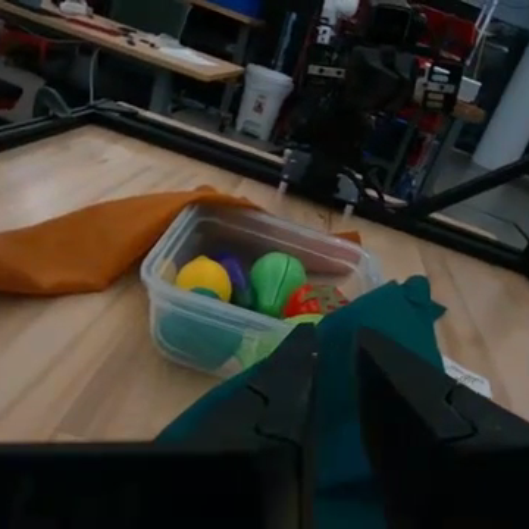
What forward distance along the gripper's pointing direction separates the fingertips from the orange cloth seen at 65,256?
The orange cloth seen at 65,256 is 26.2 cm ahead.
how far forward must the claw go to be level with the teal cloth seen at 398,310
The teal cloth seen at 398,310: 21.6 cm.
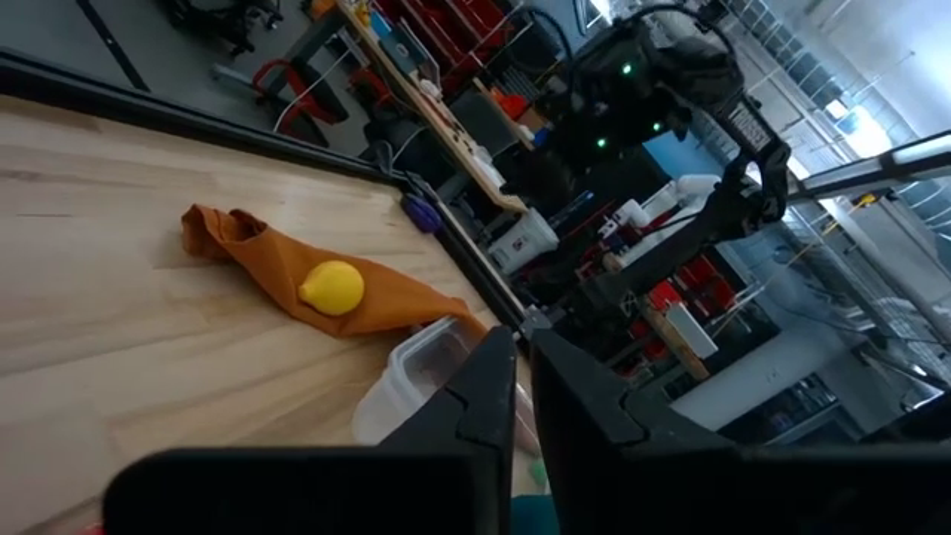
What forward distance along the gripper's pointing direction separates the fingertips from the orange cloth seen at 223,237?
The orange cloth seen at 223,237 is 20.8 cm ahead.
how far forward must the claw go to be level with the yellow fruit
The yellow fruit: 25.2 cm.
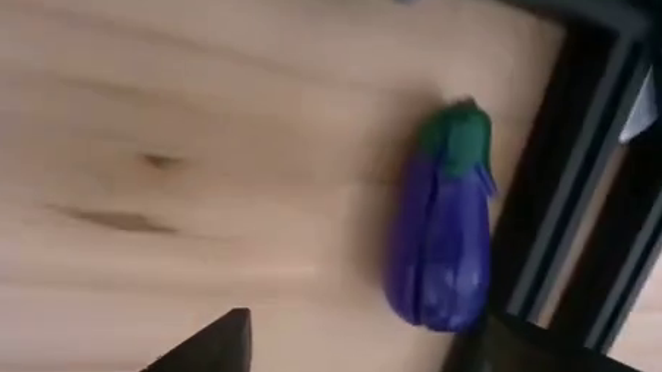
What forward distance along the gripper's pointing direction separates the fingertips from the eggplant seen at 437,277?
The eggplant seen at 437,277 is 4.8 cm ahead.
